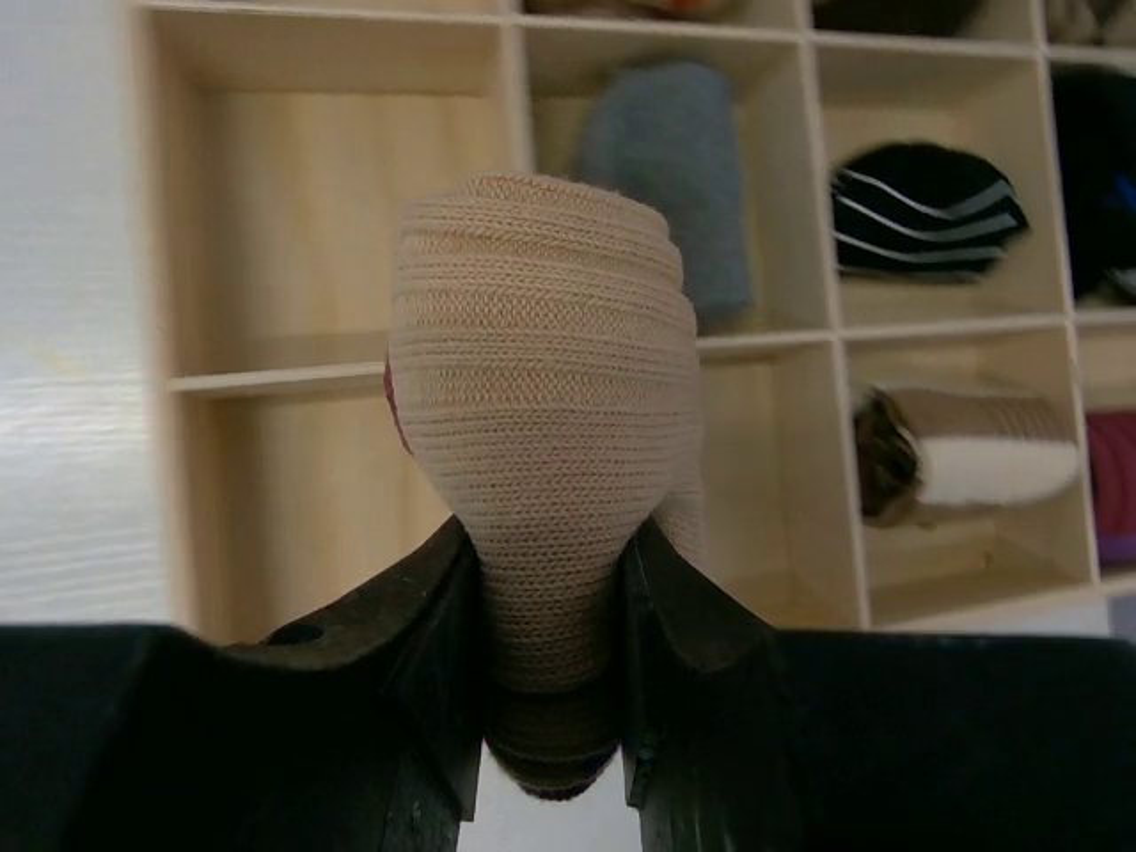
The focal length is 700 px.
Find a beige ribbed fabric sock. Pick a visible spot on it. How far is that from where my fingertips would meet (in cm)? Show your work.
Where the fingertips would meet: pixel (557, 509), depth ≈ 14.9 cm
Beige ribbed fabric sock: pixel (545, 359), depth ≈ 9.8 cm
Forward = object depth − fingertip depth = 9.8 − 14.9 = -5.1 cm
Right of the fingertips ≈ 0.0 cm
Down from the fingertips ≈ -2.7 cm
Distance = √(forward² + right² + down²) = √((-5.1)² + 0.0² + (-2.7)²) = 5.8 cm
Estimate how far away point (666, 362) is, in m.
0.11
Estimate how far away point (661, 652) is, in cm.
6.8
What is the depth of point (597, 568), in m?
0.10
